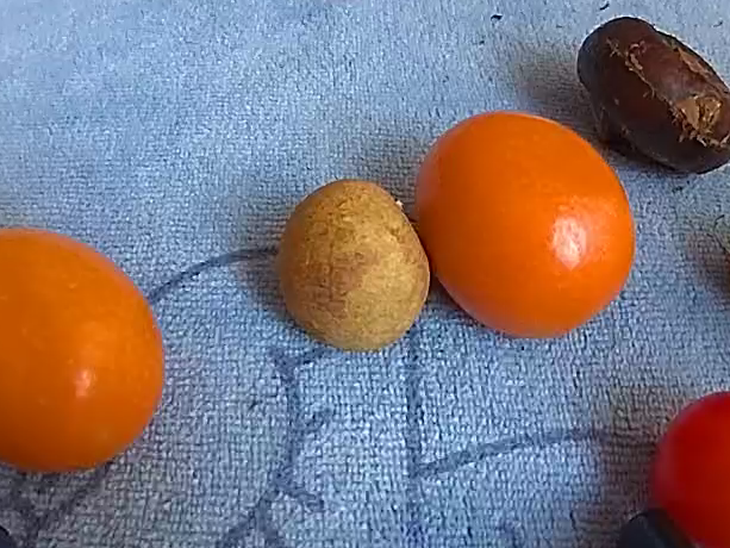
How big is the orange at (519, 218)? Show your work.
Actual span: about 4.0 cm
Edges: (446, 132), (598, 311)
Span in the image = sqrt((598 - 446)^2 + (311 - 132)^2) = 235 px
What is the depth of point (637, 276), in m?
0.136
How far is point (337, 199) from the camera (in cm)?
11.8
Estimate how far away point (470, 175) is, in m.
0.117
